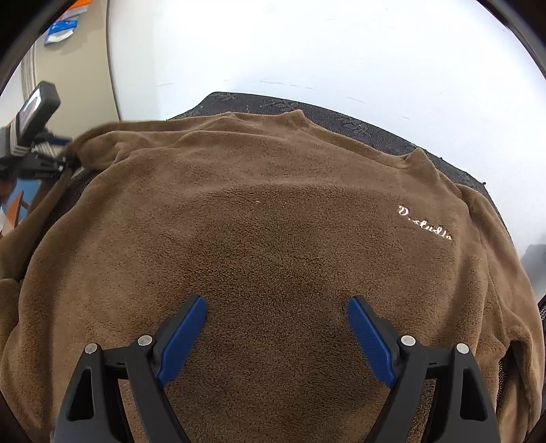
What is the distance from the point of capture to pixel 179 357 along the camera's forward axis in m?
0.072

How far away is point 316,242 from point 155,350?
0.411 feet

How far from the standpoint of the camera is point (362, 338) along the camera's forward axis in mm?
90

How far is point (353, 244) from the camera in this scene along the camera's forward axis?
15.5cm

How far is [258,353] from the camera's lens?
106 mm

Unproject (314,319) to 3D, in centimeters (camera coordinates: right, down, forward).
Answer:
(2.4, 5.1, 12.0)

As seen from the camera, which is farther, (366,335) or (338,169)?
(338,169)

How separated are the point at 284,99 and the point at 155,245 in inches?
16.92

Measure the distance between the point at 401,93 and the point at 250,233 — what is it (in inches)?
18.94

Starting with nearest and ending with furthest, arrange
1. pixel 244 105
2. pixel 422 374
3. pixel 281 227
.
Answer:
pixel 422 374, pixel 281 227, pixel 244 105

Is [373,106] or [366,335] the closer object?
[366,335]

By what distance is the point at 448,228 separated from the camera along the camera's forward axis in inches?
6.84

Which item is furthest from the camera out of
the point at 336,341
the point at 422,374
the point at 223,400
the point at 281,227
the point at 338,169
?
the point at 338,169

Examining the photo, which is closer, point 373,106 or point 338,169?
point 338,169

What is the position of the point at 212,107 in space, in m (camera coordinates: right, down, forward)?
(-0.129, -0.259, 0.353)

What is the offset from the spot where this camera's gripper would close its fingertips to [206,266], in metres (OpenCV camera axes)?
(-0.048, -0.016, 0.007)

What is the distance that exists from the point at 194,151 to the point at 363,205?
19.2cm

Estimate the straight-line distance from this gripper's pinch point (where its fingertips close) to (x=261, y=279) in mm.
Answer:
14

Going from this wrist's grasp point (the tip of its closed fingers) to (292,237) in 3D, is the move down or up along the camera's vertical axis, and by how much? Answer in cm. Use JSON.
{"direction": "up", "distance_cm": 3.5}

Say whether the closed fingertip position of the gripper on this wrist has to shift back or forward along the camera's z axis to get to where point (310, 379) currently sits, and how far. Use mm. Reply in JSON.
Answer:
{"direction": "back", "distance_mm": 32}

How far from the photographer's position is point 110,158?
0.206m

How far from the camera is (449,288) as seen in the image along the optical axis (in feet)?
0.427

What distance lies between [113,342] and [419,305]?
0.708 feet

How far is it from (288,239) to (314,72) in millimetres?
465

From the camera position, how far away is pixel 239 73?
17.56 inches

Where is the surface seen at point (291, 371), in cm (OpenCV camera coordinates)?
(0.9, 7.6, 10.0)

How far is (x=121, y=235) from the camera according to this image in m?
0.147
